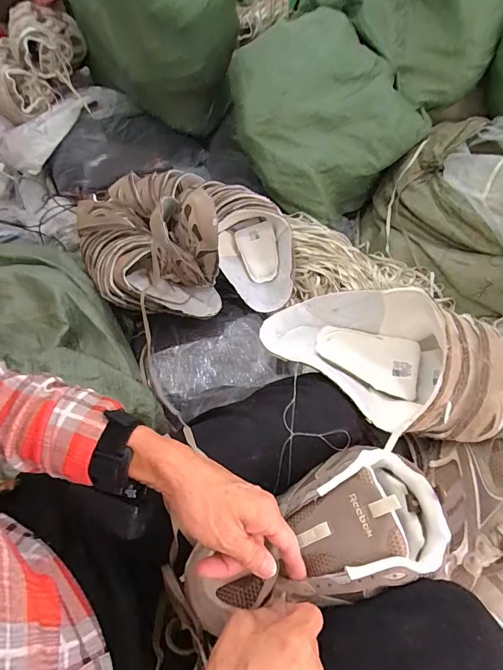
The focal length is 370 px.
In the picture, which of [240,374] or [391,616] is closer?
[391,616]

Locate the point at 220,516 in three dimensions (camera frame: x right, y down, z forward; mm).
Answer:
(-23, 132, 268)

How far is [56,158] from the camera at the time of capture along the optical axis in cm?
122.1

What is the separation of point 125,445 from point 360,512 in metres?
0.200

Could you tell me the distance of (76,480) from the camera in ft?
0.985

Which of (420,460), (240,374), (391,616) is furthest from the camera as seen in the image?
(240,374)

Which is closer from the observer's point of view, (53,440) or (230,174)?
(53,440)

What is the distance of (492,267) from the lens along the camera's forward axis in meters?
0.861

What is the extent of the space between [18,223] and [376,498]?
116.2cm

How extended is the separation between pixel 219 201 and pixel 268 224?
12.2 cm

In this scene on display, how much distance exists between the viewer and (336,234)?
94.1 cm

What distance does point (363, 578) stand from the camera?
0.293m

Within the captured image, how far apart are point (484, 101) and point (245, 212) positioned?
96.4cm

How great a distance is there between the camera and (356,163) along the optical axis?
39.11 inches

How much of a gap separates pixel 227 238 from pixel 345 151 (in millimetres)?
417

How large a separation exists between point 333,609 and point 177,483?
17.9cm

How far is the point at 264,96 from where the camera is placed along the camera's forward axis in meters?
0.888

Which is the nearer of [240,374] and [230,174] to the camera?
[240,374]

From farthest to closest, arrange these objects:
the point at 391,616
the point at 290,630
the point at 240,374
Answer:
the point at 240,374, the point at 391,616, the point at 290,630

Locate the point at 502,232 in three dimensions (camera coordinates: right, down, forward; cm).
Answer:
(56.1, -22.9, 82.5)

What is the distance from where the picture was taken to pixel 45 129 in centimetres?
119.3

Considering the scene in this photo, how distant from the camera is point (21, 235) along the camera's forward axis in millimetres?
1036

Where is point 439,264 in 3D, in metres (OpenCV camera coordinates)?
(0.448, -0.167, 0.877)
